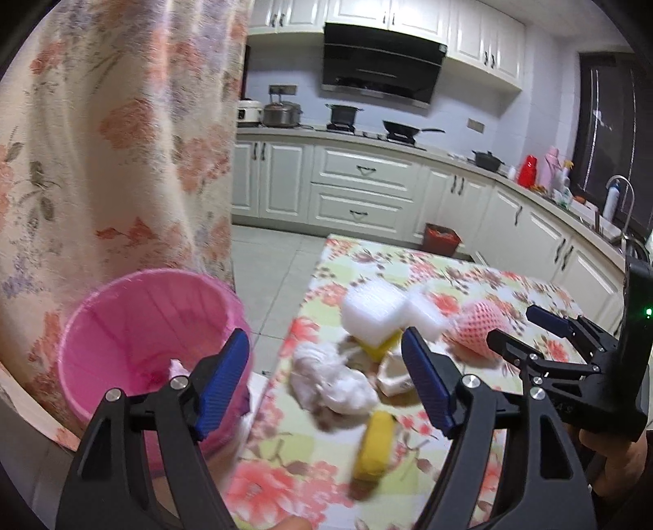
How far does the camera sit from the surface at <173, 79>? Answer: 0.26 m.
does the surface at <289, 109> exceed 3 m in distance from the camera Answer: Nope.
Looking at this photo, what's the depth of the surface at <470, 140>? Answer: 1.76 m.
